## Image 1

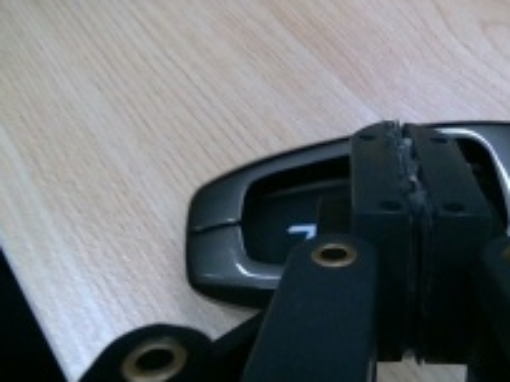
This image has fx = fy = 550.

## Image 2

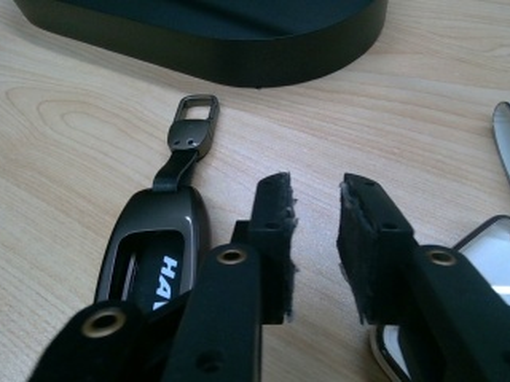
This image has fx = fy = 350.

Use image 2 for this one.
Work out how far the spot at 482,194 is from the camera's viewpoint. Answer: 13.9 centimeters
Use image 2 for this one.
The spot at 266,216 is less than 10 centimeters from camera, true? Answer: yes
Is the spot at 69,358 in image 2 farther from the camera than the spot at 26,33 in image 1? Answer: no
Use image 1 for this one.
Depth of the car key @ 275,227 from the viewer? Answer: 10.3 centimeters
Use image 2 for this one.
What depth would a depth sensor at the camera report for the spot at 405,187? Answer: 14.7 centimeters
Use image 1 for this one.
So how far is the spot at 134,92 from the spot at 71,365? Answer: 7.2 centimeters
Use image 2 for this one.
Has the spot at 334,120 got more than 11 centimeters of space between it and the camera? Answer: yes
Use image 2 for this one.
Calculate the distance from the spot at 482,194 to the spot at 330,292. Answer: 7.8 centimeters
